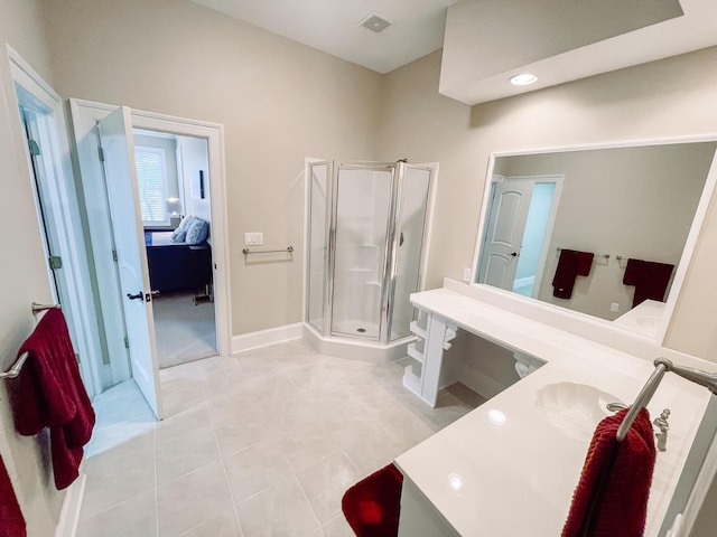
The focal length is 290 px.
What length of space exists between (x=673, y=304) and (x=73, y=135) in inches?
145

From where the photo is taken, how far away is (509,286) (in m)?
2.22

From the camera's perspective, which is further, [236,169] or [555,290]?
[236,169]

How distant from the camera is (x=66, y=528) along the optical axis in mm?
1277

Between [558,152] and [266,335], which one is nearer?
[558,152]

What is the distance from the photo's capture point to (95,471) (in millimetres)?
1640

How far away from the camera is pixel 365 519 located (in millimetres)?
1448

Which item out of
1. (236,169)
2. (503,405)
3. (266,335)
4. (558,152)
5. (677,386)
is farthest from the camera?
(266,335)

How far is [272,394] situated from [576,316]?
88.4 inches

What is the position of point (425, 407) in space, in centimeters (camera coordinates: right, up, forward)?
(52, -109, 229)

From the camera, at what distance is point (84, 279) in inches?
81.5

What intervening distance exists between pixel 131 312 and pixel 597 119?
3.28 meters

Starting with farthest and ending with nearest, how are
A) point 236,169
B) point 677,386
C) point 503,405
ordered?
1. point 236,169
2. point 677,386
3. point 503,405

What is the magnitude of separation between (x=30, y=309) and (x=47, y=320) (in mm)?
84

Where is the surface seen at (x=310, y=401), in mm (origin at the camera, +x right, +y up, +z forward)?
(-375, -1047, 2301)

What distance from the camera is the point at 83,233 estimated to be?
2066 millimetres

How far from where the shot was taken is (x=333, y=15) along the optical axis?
2197 millimetres

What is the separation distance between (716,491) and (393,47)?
318 centimetres

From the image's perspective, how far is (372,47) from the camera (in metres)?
2.63

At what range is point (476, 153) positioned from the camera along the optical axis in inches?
91.7

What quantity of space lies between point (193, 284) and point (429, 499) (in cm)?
452

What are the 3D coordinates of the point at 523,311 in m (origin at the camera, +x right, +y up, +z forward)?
(1.19, -0.31, 2.10)

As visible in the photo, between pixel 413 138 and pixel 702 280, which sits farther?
pixel 413 138
